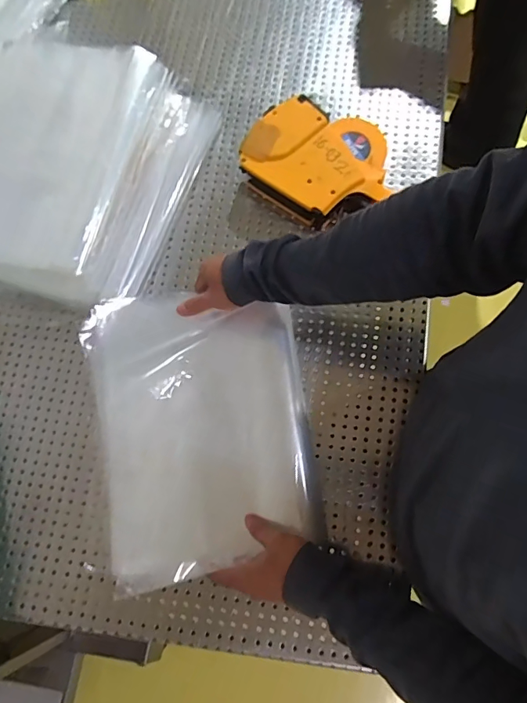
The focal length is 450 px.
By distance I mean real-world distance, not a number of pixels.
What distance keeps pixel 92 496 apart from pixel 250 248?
1.137 feet

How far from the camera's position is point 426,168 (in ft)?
2.003

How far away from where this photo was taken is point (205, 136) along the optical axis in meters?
0.644

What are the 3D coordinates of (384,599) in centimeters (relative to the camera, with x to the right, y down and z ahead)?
(11.1, 22.7, 38.5)

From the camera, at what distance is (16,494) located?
0.561 metres

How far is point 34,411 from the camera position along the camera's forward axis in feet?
1.938

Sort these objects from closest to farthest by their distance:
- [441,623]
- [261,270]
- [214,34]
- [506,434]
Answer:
[506,434]
[441,623]
[261,270]
[214,34]

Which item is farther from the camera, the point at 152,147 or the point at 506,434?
the point at 152,147

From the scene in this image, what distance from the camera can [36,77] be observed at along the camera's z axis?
0.615m

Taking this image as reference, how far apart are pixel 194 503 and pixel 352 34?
0.704 meters

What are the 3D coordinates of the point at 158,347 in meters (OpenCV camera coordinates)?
(-0.122, -0.002, 0.554)

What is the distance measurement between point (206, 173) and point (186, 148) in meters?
0.039

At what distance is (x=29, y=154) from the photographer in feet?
1.950

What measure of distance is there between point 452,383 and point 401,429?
0.177 meters

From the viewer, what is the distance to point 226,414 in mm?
563

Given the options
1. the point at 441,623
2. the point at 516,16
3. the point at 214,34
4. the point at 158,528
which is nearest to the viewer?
the point at 441,623

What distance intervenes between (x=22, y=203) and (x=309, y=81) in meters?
0.430

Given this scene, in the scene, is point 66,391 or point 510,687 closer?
point 510,687

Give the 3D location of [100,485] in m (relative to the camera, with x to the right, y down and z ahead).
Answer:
(-0.191, 0.163, 0.549)

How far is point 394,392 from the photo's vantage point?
534 mm

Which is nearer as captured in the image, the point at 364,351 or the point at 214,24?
the point at 364,351

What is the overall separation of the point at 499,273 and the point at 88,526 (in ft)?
1.687

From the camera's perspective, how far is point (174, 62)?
72.2 centimetres
